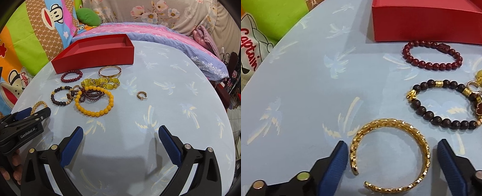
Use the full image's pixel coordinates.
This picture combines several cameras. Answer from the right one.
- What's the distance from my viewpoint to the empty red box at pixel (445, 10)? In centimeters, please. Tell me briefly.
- In camera coordinates, the empty red box at pixel (445, 10) has a depth of 15.4 cm.
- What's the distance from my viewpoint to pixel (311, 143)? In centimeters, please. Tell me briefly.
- In camera coordinates, pixel (311, 143) has a depth of 13.2 cm.
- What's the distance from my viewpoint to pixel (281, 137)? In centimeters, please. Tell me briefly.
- In camera coordinates, pixel (281, 137) has a depth of 14.0 cm.
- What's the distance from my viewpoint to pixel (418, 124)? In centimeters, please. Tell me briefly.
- In camera coordinates, pixel (418, 124) has a depth of 12.9 cm.
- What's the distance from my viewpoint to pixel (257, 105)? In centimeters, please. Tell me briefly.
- In camera coordinates, pixel (257, 105) has a depth of 16.8 cm.
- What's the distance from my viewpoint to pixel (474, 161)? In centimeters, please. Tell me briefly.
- In camera coordinates, pixel (474, 161) has a depth of 10.1 cm.
